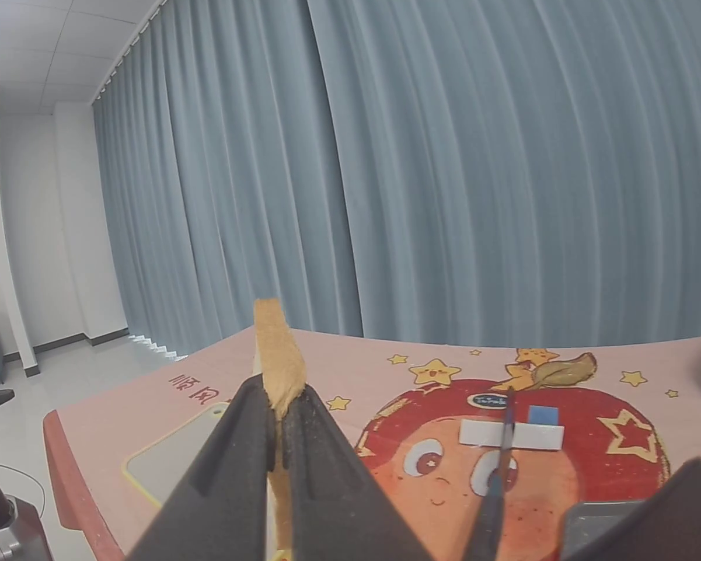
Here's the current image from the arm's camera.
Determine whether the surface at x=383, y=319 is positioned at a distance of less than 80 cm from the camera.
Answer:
no
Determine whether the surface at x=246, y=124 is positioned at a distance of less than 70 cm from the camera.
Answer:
no
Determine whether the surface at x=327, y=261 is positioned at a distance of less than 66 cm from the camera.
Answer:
no
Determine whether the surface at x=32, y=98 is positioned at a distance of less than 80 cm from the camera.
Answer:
no
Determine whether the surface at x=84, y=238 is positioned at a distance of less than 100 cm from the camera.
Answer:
no
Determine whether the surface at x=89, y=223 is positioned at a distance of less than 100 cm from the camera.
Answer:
no
